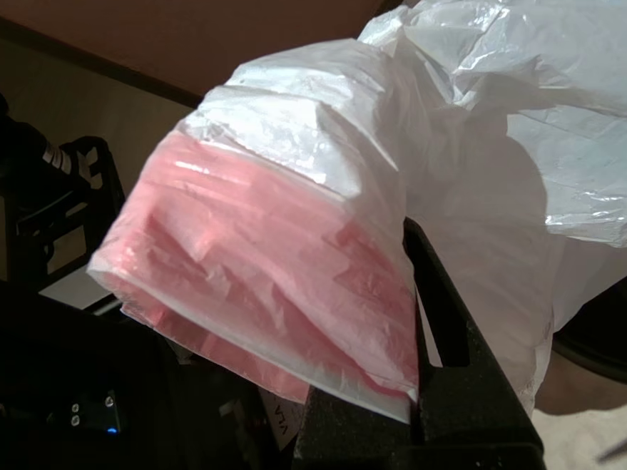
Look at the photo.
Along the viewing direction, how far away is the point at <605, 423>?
0.491 meters
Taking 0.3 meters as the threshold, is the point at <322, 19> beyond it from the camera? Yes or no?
Yes
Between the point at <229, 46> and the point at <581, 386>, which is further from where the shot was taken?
The point at <229, 46>
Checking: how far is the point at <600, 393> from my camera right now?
0.499 meters
